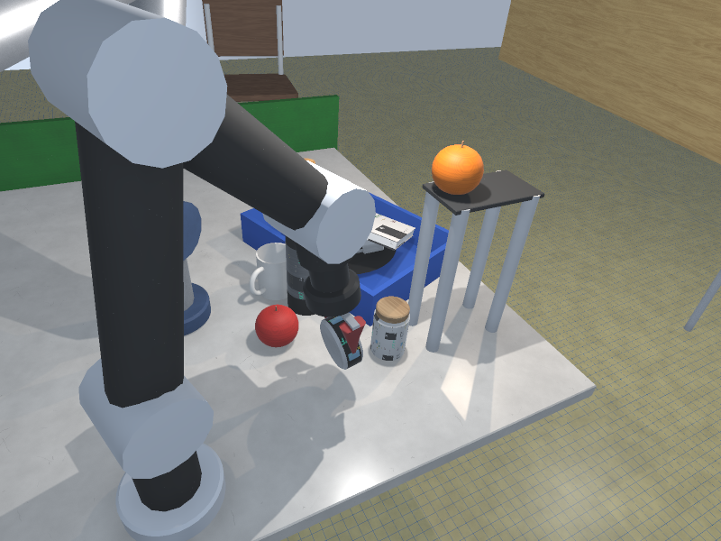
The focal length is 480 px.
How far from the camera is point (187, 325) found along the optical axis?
0.85 metres

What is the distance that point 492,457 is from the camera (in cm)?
138.4

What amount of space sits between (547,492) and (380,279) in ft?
2.63

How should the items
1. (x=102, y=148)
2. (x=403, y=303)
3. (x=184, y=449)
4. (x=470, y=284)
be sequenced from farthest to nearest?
(x=470, y=284)
(x=403, y=303)
(x=184, y=449)
(x=102, y=148)

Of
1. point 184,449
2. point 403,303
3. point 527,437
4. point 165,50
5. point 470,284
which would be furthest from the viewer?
point 527,437

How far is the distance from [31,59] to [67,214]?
0.95m

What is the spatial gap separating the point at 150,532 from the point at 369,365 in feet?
1.33

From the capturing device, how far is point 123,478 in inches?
23.90

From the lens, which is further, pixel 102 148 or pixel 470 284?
pixel 470 284

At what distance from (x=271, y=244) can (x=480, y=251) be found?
0.41m

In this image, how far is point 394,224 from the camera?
41.83 inches

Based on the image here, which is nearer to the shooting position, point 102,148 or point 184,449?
point 102,148

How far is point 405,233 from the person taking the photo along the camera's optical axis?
1019mm

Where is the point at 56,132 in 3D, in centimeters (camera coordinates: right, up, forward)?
(-77.5, 35.2, 121.5)

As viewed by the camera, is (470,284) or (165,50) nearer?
(165,50)

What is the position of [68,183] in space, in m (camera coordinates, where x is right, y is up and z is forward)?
(-0.789, 0.235, 1.291)

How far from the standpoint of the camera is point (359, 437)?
0.71 m

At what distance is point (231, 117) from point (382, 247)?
70.8 centimetres

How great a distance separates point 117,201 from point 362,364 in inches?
21.73

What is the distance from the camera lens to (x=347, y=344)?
27.84 inches

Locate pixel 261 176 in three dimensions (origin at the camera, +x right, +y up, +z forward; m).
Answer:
(-0.093, 0.089, 0.449)

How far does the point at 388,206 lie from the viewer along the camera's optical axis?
1152mm

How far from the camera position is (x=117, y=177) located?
35.2 cm
